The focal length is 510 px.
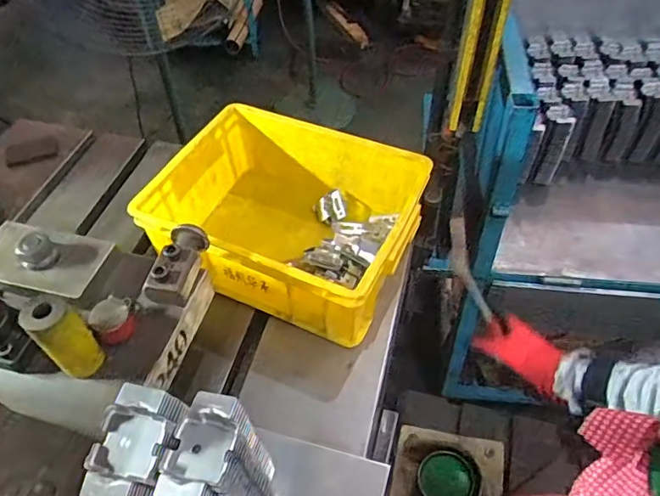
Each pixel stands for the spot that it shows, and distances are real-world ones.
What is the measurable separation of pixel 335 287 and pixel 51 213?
57.7 cm

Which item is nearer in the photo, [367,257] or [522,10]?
[367,257]

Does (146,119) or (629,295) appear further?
(146,119)

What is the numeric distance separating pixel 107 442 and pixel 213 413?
0.09 m

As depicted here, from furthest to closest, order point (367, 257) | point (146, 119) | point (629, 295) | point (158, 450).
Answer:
point (146, 119) > point (629, 295) > point (367, 257) > point (158, 450)

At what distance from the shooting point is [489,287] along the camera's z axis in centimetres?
110.3

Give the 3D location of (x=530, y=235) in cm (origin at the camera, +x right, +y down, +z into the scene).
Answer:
(45.5, -2.8, 116.0)

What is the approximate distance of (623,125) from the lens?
1.22 metres

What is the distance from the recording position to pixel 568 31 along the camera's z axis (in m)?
1.38

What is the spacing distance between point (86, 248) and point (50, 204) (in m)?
0.36

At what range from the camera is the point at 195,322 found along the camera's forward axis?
0.59m

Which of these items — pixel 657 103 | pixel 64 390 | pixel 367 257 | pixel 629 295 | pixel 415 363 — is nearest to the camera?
pixel 64 390

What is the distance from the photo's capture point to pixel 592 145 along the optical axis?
49.58 inches

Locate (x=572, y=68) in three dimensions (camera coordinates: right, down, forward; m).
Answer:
(0.619, -0.459, 1.308)

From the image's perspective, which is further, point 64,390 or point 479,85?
point 479,85

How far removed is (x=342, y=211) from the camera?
0.81 metres

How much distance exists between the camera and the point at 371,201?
0.81 metres

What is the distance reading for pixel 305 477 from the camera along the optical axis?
576 millimetres

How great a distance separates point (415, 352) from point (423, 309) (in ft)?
0.46

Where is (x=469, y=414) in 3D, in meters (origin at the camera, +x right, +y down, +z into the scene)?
(0.426, 0.509, 1.564)

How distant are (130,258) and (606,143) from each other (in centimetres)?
115.8

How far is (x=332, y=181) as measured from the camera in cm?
82.2

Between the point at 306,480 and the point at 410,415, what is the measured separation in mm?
1079
